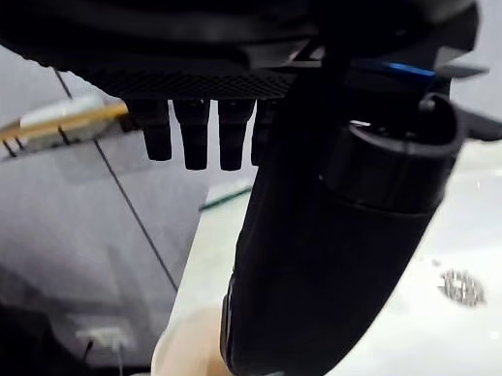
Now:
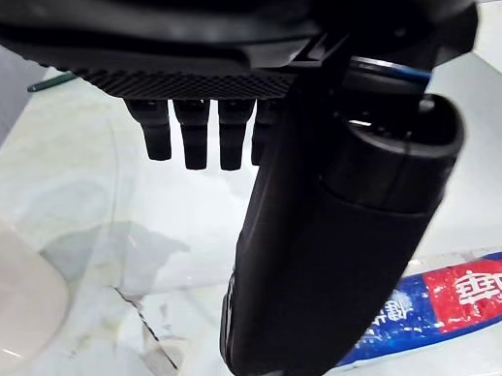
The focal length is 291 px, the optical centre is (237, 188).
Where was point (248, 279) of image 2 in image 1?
on the gripper
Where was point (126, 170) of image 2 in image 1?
hidden
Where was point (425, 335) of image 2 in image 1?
out of view
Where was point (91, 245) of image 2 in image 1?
hidden
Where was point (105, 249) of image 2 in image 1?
hidden
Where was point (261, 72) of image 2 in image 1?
on the gripper
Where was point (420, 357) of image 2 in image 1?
out of view
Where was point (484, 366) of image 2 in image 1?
out of view
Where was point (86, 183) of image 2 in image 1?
hidden
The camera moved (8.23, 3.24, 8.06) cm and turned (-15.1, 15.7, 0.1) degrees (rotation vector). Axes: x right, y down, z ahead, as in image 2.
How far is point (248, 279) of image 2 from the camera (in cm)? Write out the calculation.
Same point in image 1: it moves with the camera, so can't triangulate
Depth: about 8.1 cm
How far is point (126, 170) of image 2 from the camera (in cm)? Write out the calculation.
Same point in image 1: hidden, so can't triangulate
Depth: about 34.9 cm
